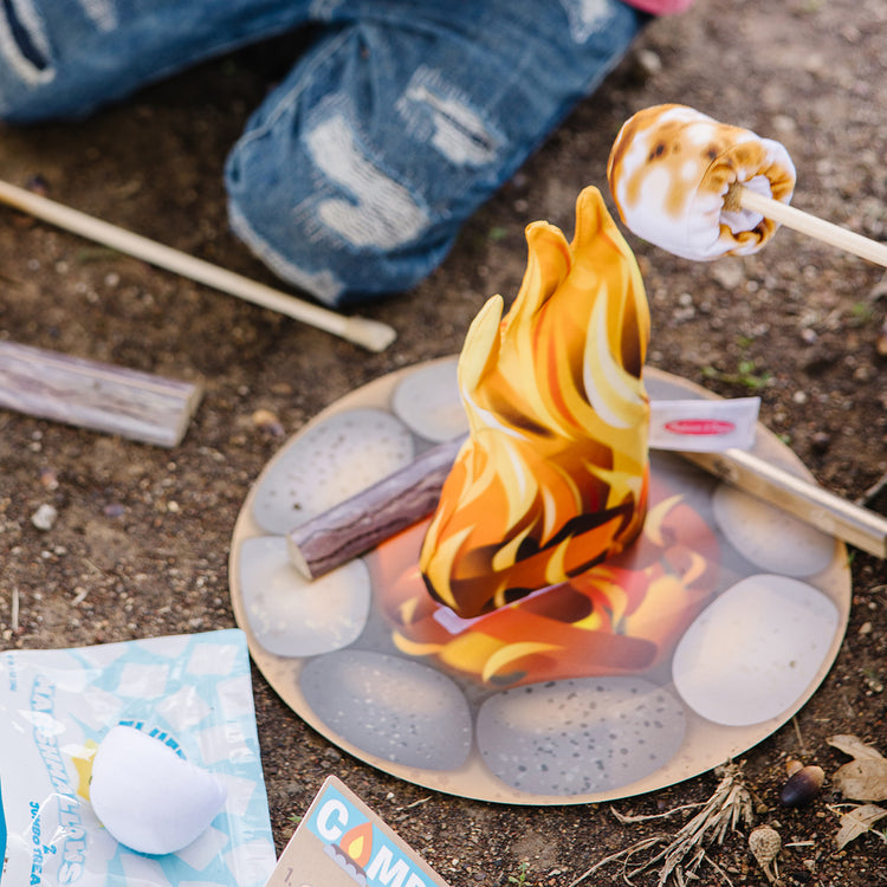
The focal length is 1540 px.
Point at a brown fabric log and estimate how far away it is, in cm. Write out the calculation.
Location: (373, 513)
Opposite edges: (295, 565), (463, 440)
Size in pixels = √((463 − 295)² + (565 − 440)²) = 209 px
True size ≈ 9.7 cm
Distance = focal length × true size / size in pixels = 1540 × 9.7 / 209 = 71.5 cm
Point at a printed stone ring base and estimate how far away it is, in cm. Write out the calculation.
Location: (548, 651)
Opposite edges: (231, 584), (832, 655)
Size in pixels = √((832 − 231)² + (655 − 584)²) = 605 px
True size ≈ 27.0 cm
Distance = focal length × true size / size in pixels = 1540 × 27.0 / 605 = 68.7 cm
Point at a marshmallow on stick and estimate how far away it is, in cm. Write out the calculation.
Location: (694, 182)
Opposite edges: (612, 156), (787, 201)
Size in pixels = √((787 − 612)² + (201 − 156)²) = 181 px
True size ≈ 6.9 cm
Distance = focal length × true size / size in pixels = 1540 × 6.9 / 181 = 58.7 cm
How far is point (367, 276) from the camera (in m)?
0.830
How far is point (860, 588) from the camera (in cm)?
71.3
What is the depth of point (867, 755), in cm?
65.4
